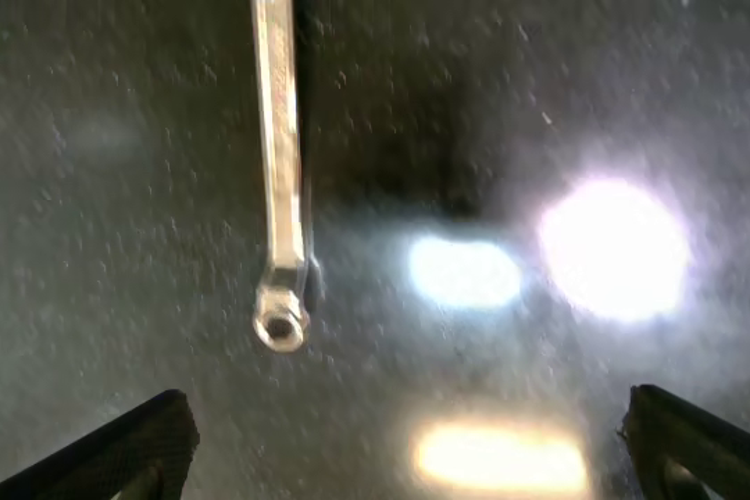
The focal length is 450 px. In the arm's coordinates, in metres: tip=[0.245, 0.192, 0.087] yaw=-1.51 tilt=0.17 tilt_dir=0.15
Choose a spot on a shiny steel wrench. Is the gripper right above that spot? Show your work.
Shiny steel wrench: pixel (279, 317)
Where the gripper would land: (417, 283)
Gap right in the picture ≈ -0.052 m
Gap up in the picture ≈ -0.010 m
Picture right, in the arm's axes = (cos(yaw), sin(yaw)) = (cos(-1.51), sin(-1.51)) = (0.061, -0.998)
Picture up, in the arm's axes = (-sin(yaw), cos(yaw)) = (0.998, 0.061)
Move = gap right × picture right + gap up × picture up = -0.052 × (0.061, -0.998) + (-0.010) × (0.998, 0.061) = (-0.013, 0.051) m
Target = tip + move = (0.245, 0.192) + (-0.013, 0.051) = (0.232, 0.243) m
Distance to move = √((-0.013)² + 0.051²) = 0.053 m
Lined up (within 0.02 m)? 0.053 ≥ 0.02, so no
